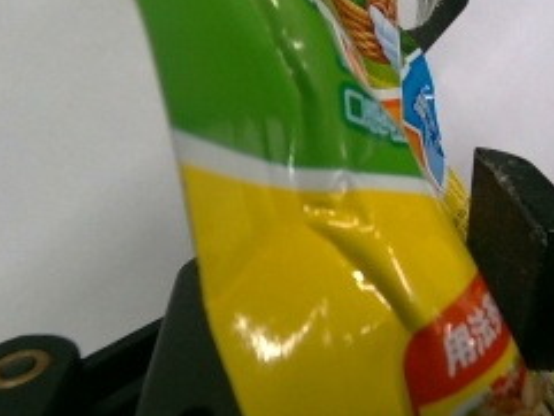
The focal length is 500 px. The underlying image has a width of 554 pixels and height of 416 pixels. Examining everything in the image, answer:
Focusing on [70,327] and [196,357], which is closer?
[196,357]

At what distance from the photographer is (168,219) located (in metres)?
0.219

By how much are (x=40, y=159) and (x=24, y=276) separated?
46 mm

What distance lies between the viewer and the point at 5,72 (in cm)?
21.3

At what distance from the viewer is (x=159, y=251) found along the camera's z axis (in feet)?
0.707

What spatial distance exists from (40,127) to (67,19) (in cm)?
5.1

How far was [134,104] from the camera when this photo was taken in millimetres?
225

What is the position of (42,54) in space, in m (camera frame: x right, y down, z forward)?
(-0.096, -0.064, 0.219)

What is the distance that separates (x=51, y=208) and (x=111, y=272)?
3.4cm

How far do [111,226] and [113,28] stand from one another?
0.089 meters

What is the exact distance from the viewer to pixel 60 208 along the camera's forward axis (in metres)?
0.209

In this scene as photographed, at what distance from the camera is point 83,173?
0.214m

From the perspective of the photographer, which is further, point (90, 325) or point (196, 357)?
point (90, 325)

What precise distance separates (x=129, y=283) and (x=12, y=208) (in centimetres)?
5.1

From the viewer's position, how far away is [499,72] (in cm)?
29.4

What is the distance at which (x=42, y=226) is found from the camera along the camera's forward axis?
0.205 metres

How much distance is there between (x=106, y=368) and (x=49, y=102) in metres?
0.167

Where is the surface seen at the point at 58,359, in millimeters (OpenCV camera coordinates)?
(-27, 19, 67)

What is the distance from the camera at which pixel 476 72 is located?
0.288 m

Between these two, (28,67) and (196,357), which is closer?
(196,357)

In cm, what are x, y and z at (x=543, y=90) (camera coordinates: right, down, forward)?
(17.5, -7.7, 30.3)
